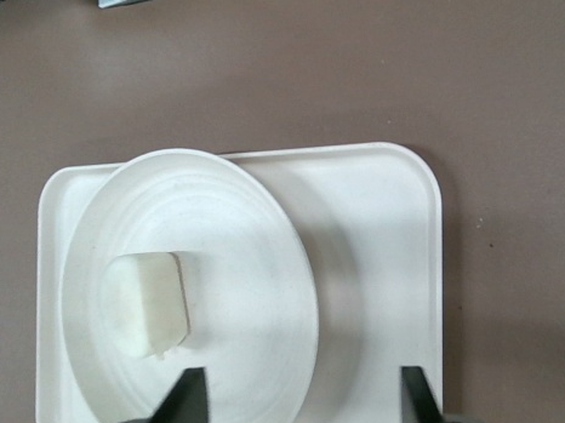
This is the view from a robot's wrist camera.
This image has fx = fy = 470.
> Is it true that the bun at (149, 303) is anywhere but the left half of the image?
No
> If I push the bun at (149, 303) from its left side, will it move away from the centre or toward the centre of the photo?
Toward the centre
